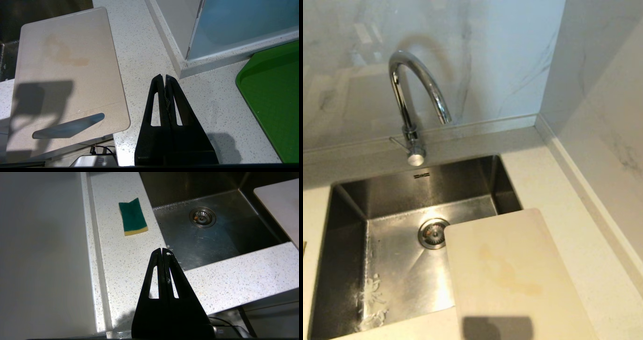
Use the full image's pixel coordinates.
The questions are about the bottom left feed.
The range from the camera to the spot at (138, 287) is 34.1 centimetres.
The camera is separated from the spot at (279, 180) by 55.3 centimetres.
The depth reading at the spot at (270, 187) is 48.5 centimetres.
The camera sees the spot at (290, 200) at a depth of 46.3 centimetres.
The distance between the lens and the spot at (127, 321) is 30.1 centimetres.
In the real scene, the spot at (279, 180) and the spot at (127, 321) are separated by 70.6 centimetres, point to point.
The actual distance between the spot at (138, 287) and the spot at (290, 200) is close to 52.9 centimetres.
